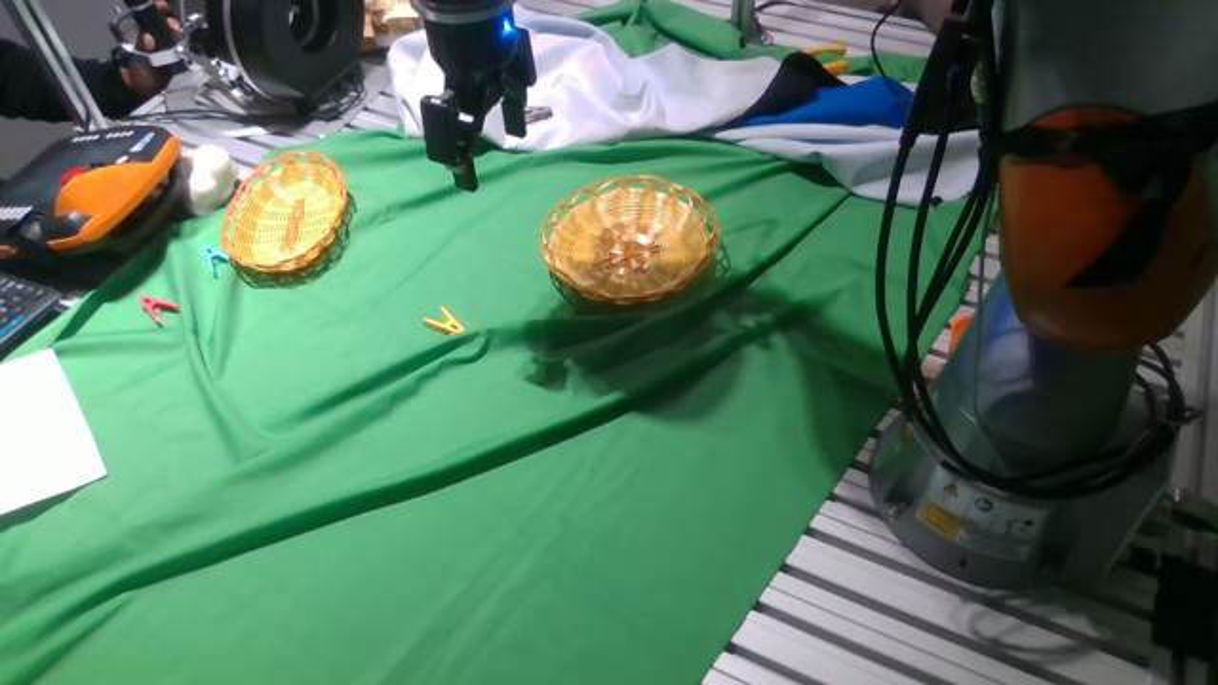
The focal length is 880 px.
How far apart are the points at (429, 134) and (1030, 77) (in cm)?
46.7
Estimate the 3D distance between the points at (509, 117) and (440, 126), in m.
0.129
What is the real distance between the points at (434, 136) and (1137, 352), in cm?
54.2
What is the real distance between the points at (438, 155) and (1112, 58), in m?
0.509
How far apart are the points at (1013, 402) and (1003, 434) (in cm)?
2.6
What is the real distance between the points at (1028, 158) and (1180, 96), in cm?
7.6
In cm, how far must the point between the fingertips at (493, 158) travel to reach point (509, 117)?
4.7
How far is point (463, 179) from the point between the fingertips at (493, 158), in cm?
5.9
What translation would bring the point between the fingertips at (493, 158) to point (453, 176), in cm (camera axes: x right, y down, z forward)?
-3.0, 2.5, -4.5
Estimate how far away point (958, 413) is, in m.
0.689
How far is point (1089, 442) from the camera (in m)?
0.647
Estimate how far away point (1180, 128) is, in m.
0.450
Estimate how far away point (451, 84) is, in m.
0.742
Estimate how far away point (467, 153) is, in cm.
76.9
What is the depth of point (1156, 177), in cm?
45.9
